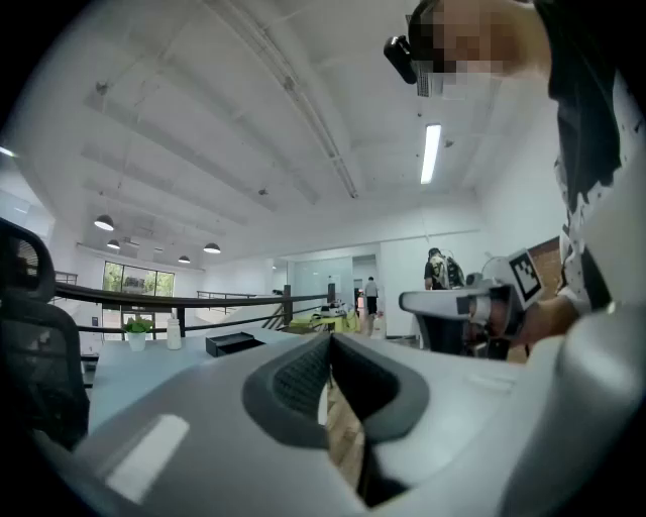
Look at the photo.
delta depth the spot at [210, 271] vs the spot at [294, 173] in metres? about 2.80 metres
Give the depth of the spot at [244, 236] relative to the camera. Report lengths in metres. about 5.27 metres
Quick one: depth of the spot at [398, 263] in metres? about 3.21 metres
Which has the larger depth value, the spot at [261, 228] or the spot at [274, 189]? the spot at [261, 228]
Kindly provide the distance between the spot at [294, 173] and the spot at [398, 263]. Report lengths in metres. about 3.14 metres
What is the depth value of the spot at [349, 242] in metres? about 3.70 metres
